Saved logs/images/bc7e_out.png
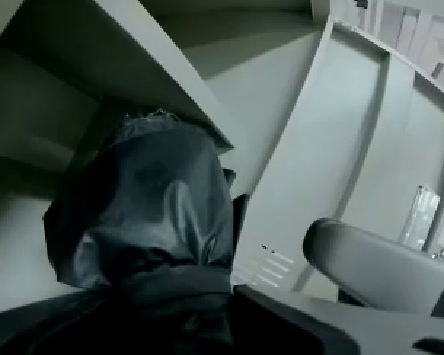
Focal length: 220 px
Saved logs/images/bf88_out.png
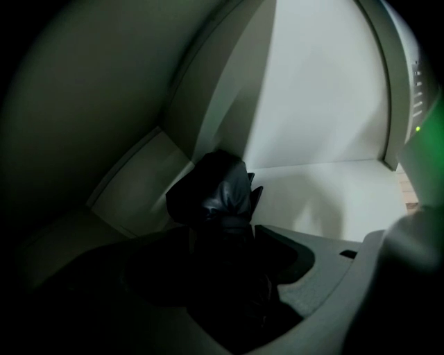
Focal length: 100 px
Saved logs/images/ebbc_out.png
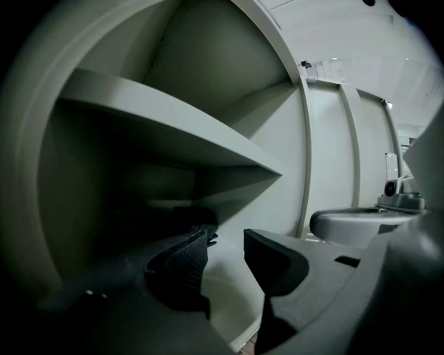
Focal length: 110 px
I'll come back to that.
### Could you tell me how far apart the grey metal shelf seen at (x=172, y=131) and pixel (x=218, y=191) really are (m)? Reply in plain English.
Roughly 0.29 m in a straight line.

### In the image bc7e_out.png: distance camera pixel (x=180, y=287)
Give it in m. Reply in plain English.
Approximately 0.10 m.

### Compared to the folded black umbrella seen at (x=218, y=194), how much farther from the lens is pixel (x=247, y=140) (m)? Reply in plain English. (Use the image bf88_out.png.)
0.08 m more distance.

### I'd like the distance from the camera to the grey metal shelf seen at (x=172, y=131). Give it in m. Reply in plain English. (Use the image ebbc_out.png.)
It's about 0.07 m away.

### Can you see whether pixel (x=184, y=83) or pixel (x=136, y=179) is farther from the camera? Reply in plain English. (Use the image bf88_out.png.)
Probably pixel (x=136, y=179).

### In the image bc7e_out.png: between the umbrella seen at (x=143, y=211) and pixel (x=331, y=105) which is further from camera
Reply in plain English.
Pixel (x=331, y=105) is more distant.

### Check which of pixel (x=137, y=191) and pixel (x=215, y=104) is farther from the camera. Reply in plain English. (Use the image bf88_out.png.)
Pixel (x=137, y=191) is farther.

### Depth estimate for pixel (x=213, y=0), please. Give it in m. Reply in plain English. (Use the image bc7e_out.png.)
Depth: 0.35 m.

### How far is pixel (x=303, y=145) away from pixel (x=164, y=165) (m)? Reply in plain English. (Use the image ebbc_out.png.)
It comes to 0.42 m.

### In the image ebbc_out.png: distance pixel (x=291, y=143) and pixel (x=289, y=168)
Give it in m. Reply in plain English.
Best guess: 0.05 m.

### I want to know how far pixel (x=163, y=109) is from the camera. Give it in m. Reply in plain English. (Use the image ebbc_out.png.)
It's 0.05 m away.

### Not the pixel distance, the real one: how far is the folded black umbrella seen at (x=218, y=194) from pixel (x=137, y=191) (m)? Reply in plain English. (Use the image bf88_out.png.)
They're about 0.27 m apart.

